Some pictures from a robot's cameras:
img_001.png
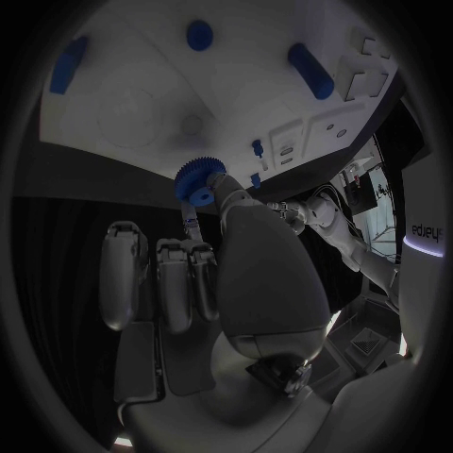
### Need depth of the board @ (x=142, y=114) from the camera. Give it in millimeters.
Approximately 87 mm.

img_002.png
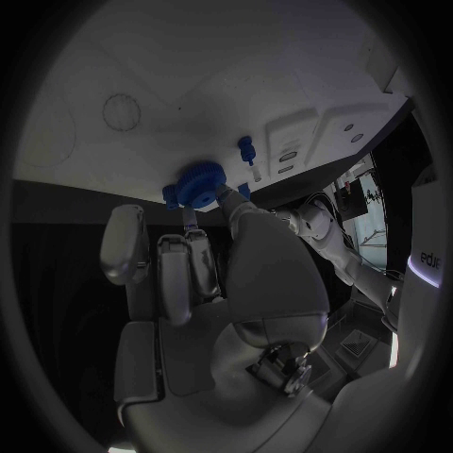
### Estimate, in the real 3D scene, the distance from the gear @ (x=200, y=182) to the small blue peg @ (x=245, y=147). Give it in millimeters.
Around 55 mm.

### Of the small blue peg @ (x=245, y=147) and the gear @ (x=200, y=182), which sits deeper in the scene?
The gear, by depth.

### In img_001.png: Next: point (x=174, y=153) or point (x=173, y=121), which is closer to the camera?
It looks like point (x=173, y=121) is nearer.

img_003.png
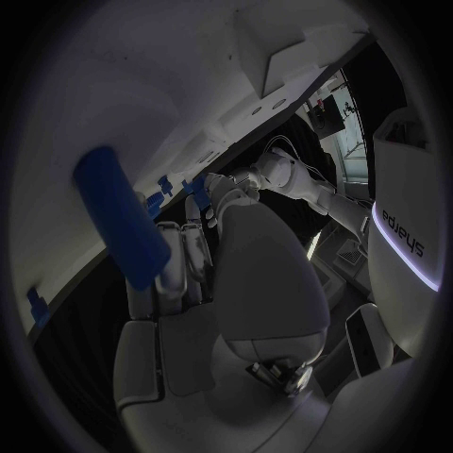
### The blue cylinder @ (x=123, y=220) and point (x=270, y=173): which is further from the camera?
I'd go with point (x=270, y=173).

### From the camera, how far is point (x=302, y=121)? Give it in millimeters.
Roughly 1027 mm.

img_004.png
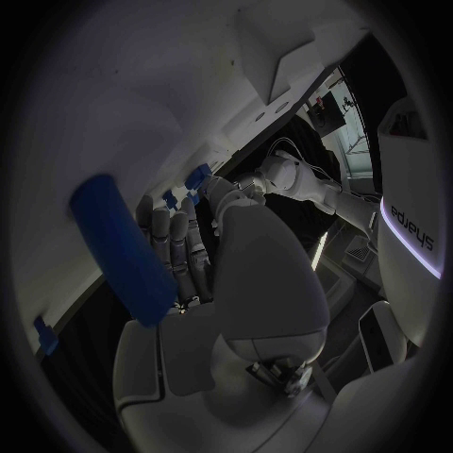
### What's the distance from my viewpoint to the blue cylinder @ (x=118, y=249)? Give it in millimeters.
Close to 29 mm.

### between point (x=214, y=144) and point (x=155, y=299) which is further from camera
point (x=214, y=144)

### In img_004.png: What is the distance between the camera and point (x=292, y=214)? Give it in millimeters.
Roughly 1098 mm from the viewpoint.

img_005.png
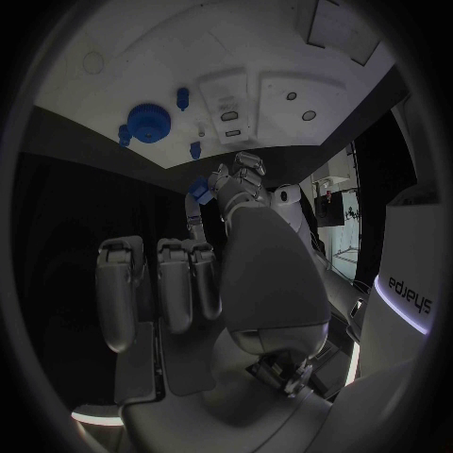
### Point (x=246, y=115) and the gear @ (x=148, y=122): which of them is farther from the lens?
I think point (x=246, y=115).

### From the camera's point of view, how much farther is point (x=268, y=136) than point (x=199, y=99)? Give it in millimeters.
Just about 78 mm.

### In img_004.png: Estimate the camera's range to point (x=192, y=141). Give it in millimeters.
Approximately 90 mm.

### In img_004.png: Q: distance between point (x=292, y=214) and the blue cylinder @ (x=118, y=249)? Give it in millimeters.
approx 1271 mm

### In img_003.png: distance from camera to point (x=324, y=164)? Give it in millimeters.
Looks like 1030 mm.

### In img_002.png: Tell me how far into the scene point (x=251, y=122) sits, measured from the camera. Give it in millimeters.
The camera is 94 mm from point (x=251, y=122).

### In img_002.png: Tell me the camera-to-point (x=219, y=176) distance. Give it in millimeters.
135 mm from the camera.

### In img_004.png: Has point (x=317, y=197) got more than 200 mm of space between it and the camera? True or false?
True.

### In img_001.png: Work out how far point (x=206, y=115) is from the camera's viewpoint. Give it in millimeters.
116 mm or so.

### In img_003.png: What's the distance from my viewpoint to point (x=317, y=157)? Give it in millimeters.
Looks like 1054 mm.

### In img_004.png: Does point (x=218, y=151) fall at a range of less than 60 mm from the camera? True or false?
False.

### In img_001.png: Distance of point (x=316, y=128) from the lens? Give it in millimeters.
I'd estimate 149 mm.

